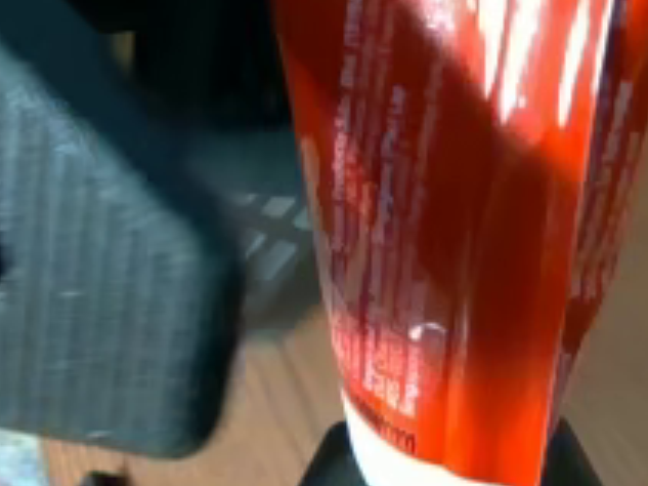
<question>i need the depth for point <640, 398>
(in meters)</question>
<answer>0.403 meters</answer>
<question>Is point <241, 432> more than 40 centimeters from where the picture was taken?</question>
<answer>yes</answer>
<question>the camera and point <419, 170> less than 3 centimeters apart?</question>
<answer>no</answer>
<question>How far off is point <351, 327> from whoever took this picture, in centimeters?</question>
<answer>7.6 centimeters</answer>
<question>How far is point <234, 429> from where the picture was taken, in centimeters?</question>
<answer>58.3 centimeters</answer>
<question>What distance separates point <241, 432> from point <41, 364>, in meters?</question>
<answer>0.523 meters</answer>
